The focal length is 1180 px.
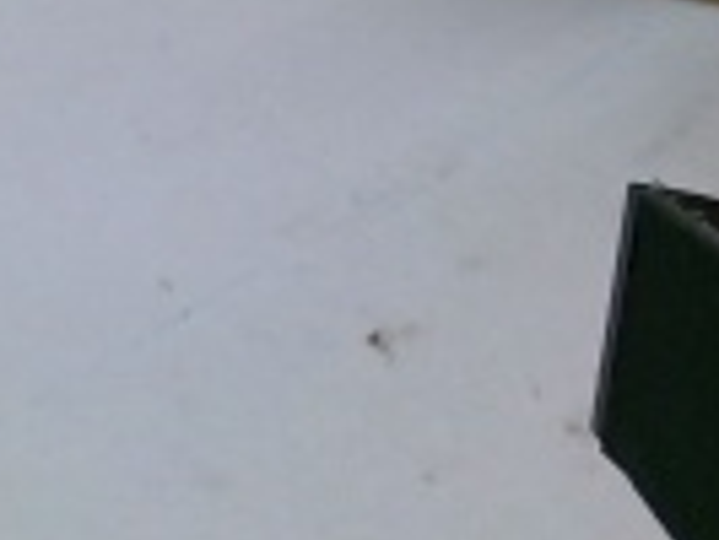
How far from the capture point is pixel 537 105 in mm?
393

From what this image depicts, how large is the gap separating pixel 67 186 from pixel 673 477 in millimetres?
270

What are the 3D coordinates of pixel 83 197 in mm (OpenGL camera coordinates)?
(-82, 22, -343)

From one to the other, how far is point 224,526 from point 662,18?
0.875 ft

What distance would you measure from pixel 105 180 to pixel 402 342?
0.107 metres

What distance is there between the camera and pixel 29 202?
338mm

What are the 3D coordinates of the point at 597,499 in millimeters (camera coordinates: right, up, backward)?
(49, -49, -275)

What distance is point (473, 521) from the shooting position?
0.267m

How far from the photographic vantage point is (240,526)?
259 mm

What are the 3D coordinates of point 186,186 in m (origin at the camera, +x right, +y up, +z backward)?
(-0.052, 0.025, -0.349)

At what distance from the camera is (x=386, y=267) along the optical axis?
32.9 centimetres

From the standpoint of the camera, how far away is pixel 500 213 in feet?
1.148

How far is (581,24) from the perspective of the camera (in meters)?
0.435

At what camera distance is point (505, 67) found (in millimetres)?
410

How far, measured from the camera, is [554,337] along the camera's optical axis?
31.2 centimetres
